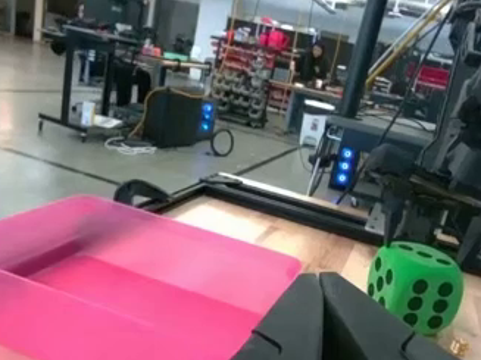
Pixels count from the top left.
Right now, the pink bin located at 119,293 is 0.393 m from the gripper tips.
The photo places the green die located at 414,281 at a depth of 0.471 m.
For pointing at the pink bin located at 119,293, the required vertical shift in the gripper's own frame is down.
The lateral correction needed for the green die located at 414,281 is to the right.
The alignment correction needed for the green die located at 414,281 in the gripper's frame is 0.125 m to the right and 0.174 m down.
